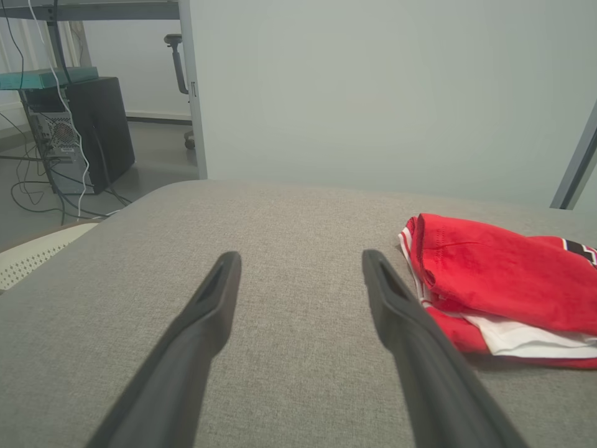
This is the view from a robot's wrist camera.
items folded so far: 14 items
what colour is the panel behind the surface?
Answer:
pale white-grey
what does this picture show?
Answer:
a gripper's two dark fingers reach over a grey fabric-like surface with a crumpled red and white piece of clothing on the right.
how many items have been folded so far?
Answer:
14 items have been folded so far.
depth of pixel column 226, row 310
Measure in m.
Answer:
It's about 0.080 m away.
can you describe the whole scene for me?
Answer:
two blurry gripper fingers point in over a plain grey surface, with a bundle of red and white fabric lying on the right side. a pale panel stands behind the surface. off to the left there's a black computer tower with loose cables around it and part of a chair further back.
